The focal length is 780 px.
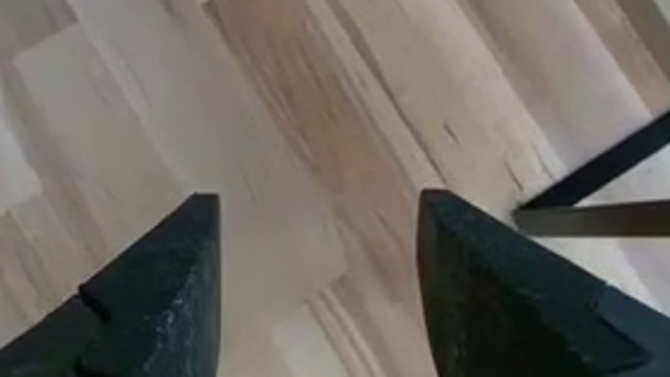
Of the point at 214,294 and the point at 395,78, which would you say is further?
the point at 395,78

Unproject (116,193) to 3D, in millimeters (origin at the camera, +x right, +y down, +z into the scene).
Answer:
(-83, 2, 291)

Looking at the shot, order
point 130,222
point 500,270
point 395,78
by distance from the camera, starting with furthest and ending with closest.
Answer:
point 395,78 → point 130,222 → point 500,270

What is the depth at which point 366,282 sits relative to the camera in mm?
307

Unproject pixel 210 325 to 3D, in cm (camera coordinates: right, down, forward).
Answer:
(-1.5, 1.6, 9.3)

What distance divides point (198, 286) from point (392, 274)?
0.770 ft

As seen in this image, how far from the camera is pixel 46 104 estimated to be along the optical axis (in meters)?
0.287

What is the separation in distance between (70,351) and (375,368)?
9.94 inches

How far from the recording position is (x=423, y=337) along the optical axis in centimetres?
31.1

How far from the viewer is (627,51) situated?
33.2 cm

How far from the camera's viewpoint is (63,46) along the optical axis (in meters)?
0.289

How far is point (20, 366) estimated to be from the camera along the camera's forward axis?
0.060 metres

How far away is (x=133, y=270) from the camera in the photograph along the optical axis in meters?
0.079

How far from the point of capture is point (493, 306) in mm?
83

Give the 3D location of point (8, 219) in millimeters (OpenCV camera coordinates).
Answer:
(-123, 12, 283)

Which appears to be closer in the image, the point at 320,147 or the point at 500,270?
the point at 500,270

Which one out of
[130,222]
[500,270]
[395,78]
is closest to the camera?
[500,270]

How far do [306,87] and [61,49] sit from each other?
0.319 ft

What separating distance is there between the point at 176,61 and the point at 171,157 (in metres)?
0.038

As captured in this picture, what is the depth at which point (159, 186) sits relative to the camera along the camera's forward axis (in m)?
0.294

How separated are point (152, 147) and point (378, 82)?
0.093 m
